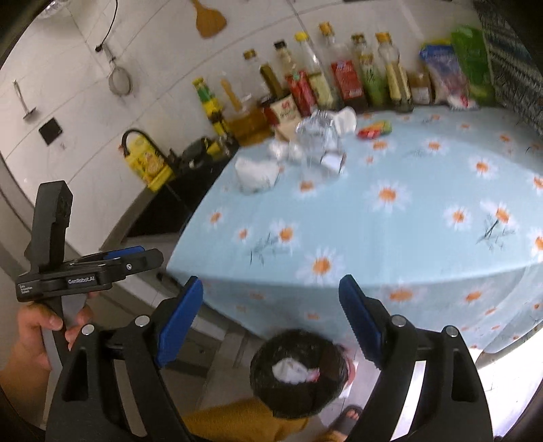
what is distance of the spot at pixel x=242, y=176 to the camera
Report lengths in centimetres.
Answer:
35.7 centimetres.
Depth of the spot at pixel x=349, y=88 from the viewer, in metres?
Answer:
0.414 metres.
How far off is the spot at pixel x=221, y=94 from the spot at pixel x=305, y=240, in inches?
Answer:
22.6 inches.
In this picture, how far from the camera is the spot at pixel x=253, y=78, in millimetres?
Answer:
465 millimetres.
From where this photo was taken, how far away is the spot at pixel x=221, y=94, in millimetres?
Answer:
567 millimetres.
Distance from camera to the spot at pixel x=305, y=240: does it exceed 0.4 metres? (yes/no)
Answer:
No.
